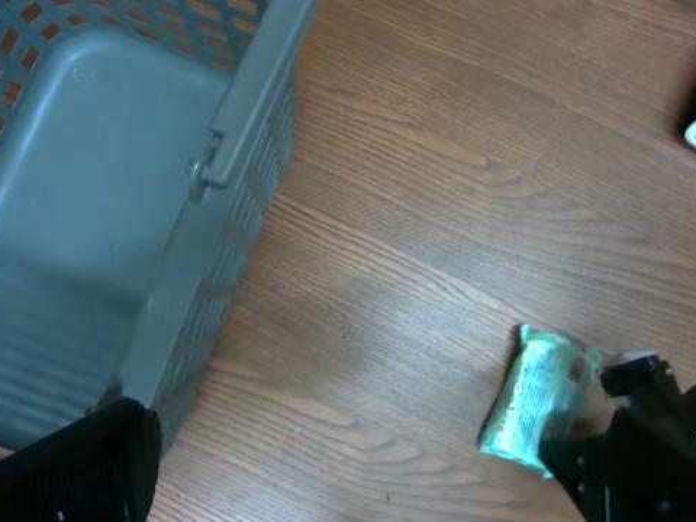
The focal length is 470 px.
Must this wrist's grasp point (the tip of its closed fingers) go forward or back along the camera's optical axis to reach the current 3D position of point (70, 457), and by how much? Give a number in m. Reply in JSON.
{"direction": "back", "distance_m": 0.019}

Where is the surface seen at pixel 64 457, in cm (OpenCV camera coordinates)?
(-4.3, 3.0, 7.4)

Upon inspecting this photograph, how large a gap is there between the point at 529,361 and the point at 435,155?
216 millimetres

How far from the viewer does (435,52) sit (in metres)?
0.474

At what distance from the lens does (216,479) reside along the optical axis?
43.2cm

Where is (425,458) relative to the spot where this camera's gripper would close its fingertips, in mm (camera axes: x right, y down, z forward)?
(67, 151, 339)

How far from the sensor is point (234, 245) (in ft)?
1.119

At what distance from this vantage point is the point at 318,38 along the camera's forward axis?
47.5 cm

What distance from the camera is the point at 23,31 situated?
411 millimetres

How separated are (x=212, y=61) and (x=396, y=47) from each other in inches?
7.09

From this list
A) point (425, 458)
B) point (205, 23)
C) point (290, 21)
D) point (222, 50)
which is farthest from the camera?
point (425, 458)

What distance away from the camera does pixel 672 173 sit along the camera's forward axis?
0.463m

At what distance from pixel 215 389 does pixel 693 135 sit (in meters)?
0.528

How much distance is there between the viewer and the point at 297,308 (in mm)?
448

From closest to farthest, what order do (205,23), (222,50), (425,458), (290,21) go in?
(290,21)
(205,23)
(222,50)
(425,458)

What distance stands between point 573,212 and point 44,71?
52.2cm

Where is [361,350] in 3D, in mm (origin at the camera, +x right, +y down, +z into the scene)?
(13, 84, 444)

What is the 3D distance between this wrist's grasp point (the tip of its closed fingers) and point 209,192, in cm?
15.2

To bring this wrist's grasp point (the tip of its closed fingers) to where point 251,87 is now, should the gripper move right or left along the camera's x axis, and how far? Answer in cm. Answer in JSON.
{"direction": "left", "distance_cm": 4.6}

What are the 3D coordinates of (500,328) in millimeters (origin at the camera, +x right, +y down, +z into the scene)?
(148, 65, 446)

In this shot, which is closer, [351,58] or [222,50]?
[222,50]

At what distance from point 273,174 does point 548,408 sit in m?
0.320

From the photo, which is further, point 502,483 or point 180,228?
point 502,483

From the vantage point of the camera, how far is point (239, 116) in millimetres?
200

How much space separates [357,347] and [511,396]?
148 mm

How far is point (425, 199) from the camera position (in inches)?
18.06
